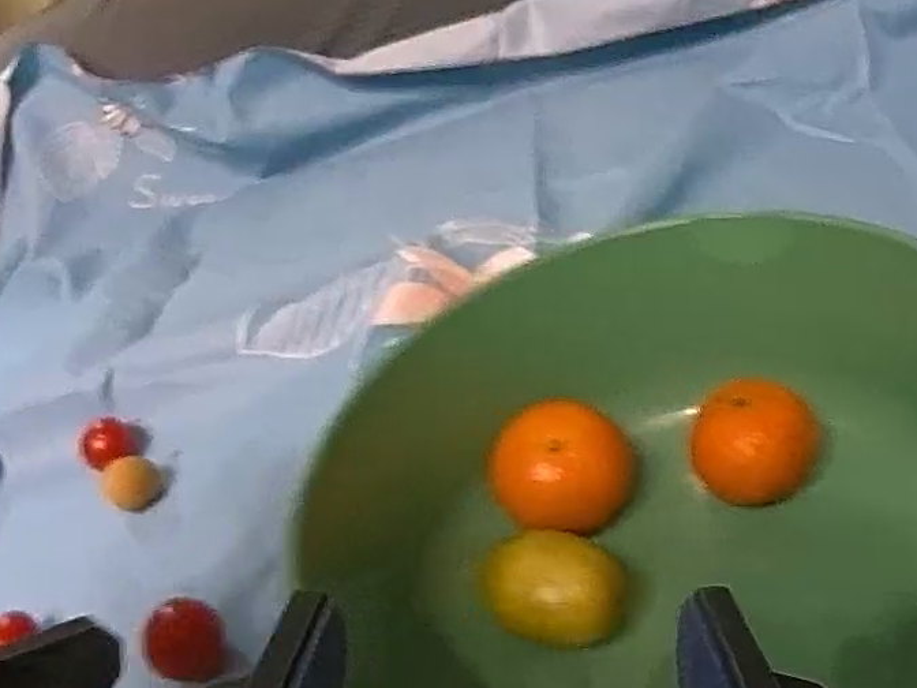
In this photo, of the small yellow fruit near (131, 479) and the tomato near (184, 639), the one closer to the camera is the tomato.
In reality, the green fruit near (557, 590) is 42 mm wide.
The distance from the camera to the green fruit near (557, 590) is 234 mm.
